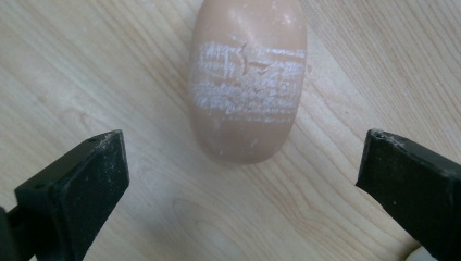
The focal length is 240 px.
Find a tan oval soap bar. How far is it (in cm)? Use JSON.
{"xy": [248, 54], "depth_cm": 10.5}
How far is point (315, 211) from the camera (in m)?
0.159
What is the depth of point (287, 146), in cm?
14.7
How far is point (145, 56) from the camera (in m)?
0.130
